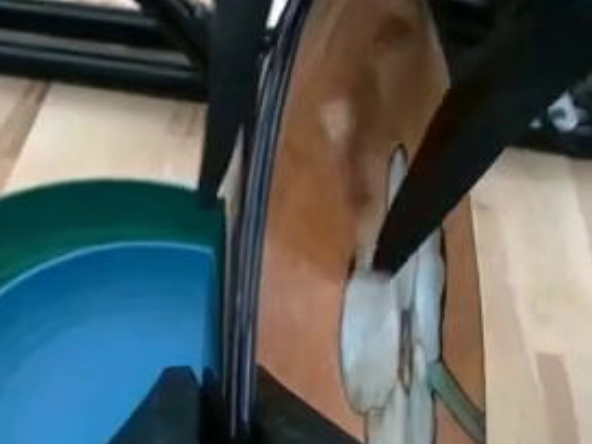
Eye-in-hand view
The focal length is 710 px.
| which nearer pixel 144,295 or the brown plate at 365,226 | The brown plate at 365,226 |
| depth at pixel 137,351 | 316 mm |
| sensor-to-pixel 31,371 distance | 300 mm |
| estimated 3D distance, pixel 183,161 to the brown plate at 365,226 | 296 mm |
